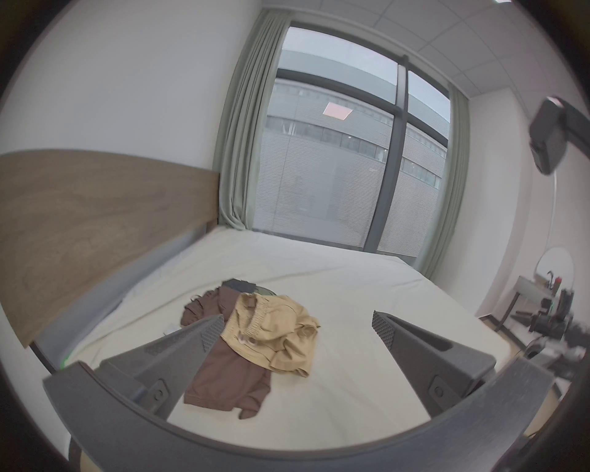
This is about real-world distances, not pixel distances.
Prompt: How far off is point [408, 209] from point [288, 263]?
Response: 1.537 meters

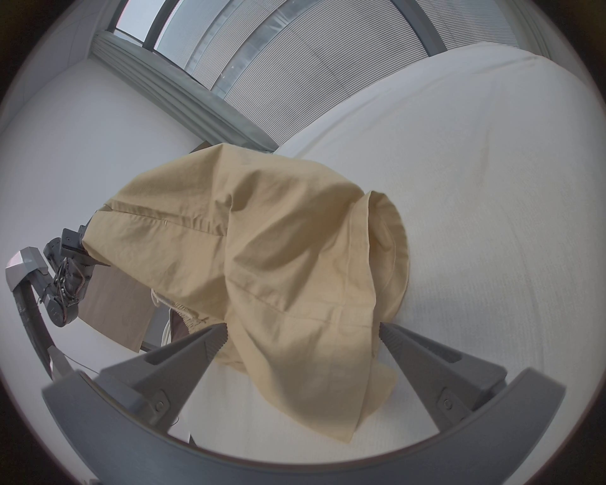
Prompt: How far off is point [280, 263] from point [206, 155]?
Response: 0.131 meters

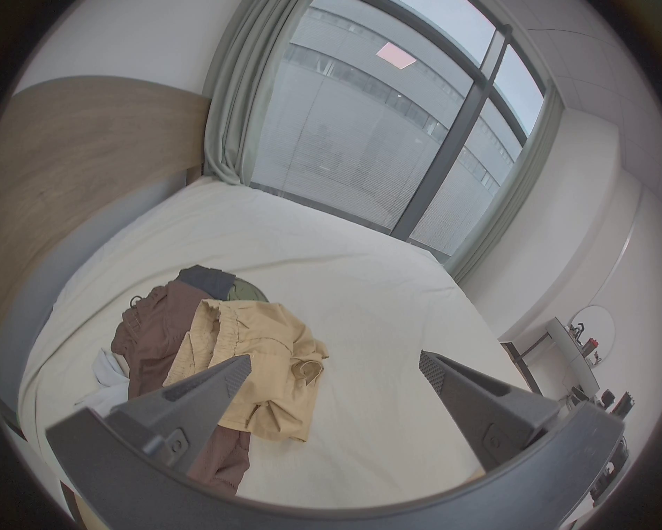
Prompt: How far off is point [400, 230] from point [343, 195]?
Response: 0.596 meters

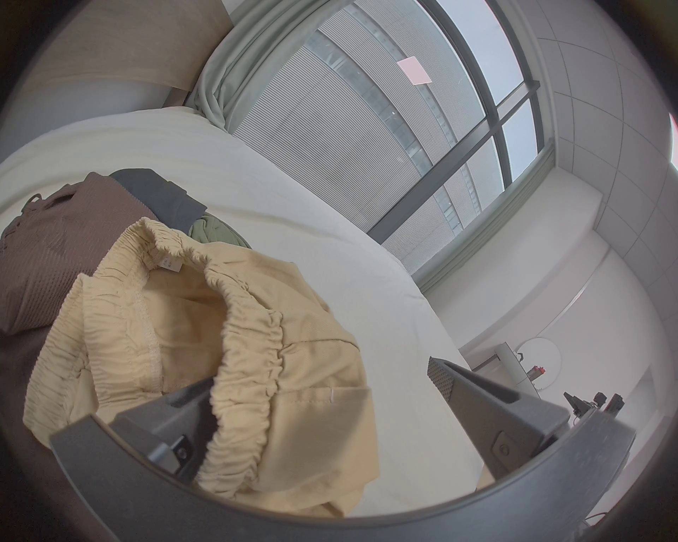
Prompt: How far off is point [376, 215] from point [333, 138]?
Response: 0.726 meters

